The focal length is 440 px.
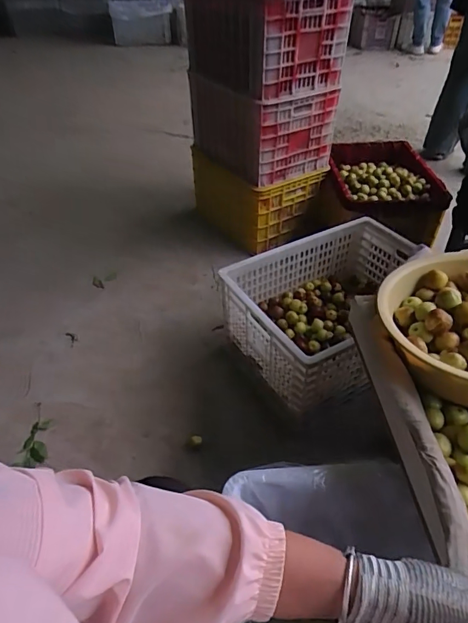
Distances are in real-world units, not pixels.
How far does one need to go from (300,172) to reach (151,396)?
37.79 inches

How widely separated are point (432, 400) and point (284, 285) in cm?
71.9

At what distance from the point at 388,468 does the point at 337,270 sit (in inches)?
32.82

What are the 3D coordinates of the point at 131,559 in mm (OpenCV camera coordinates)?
(-78, 189, 335)

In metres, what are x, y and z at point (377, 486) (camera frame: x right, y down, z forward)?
(0.219, 0.267, 0.670)

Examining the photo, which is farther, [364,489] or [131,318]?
[131,318]

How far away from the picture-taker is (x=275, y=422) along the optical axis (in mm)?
1068

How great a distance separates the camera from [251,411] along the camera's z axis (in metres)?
1.12

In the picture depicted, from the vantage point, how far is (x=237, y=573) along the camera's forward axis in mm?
346

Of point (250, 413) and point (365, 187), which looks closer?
point (250, 413)

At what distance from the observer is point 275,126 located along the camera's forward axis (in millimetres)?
1402

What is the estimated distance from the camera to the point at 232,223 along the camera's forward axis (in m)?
1.77

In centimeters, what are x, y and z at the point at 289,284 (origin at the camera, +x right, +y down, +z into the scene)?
(16.8, -8.2, 132.9)

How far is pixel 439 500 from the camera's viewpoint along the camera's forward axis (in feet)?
1.66

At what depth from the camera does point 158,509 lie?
385 millimetres

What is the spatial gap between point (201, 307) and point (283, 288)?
1.005ft

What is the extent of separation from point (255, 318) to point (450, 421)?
539 mm

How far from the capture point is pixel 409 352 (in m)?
0.62

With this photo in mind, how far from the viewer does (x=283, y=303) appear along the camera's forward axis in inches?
50.19

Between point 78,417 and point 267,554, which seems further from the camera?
point 78,417

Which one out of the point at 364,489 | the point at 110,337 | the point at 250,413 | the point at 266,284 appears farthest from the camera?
the point at 110,337

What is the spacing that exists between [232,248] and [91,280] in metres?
0.56

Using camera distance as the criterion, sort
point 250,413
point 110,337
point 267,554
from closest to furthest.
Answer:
point 267,554 → point 250,413 → point 110,337
